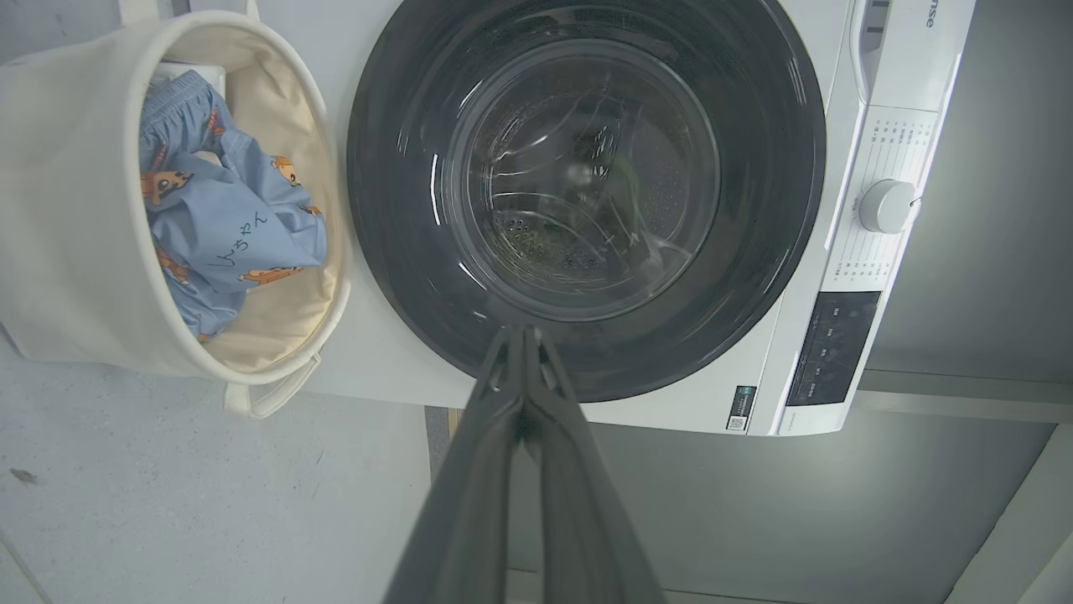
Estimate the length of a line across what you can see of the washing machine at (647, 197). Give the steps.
True size ≈ 58.8 cm
Edge pixels: (346, 168), (911, 223)
Size in the image = √((911 - 346)² + (223 - 168)²) = 568 px
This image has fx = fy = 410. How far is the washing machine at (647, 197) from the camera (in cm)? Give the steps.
Depth = focal length · true size / size in the image = 410 · 58.8 / 568 = 42.4 cm
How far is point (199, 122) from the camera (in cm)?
32.2
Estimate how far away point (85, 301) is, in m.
0.286
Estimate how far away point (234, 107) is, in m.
0.419
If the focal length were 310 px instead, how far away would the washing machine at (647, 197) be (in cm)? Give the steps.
Depth = focal length · true size / size in the image = 310 · 58.8 / 568 = 32.1 cm
